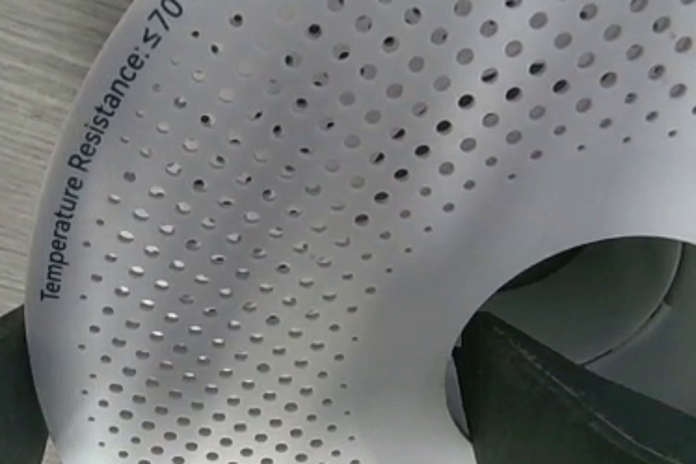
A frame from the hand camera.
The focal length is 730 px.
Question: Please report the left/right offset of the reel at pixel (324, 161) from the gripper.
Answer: 11 millimetres right

